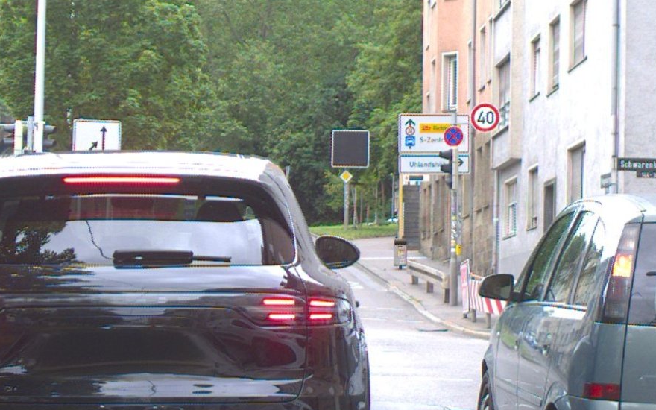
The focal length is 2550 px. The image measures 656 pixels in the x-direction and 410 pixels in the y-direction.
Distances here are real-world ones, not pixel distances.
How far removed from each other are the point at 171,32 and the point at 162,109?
40.8ft

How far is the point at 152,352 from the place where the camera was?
9.48m

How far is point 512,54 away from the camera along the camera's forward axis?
2454 inches

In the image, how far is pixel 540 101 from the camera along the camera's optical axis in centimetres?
5505

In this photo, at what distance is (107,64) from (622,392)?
5603cm

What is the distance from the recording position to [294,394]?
9.80m

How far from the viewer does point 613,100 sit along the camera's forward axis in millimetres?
44859

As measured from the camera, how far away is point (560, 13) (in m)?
52.7

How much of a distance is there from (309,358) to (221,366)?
0.35 meters

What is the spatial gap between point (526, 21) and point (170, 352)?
159ft

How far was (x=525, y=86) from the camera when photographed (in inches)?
2316

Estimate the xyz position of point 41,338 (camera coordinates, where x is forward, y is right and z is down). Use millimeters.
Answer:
(9426, -1060, 493)

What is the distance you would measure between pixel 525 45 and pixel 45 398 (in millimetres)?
48372

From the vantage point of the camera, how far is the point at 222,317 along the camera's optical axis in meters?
9.58

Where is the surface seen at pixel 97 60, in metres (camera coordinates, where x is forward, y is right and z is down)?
(66.25, -5.99, -3.72)

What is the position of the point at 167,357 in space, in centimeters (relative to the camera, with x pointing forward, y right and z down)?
(951, -60, 57)

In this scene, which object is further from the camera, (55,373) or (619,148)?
(619,148)

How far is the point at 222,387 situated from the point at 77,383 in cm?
54

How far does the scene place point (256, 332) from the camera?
953 centimetres

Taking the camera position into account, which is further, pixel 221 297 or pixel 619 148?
pixel 619 148
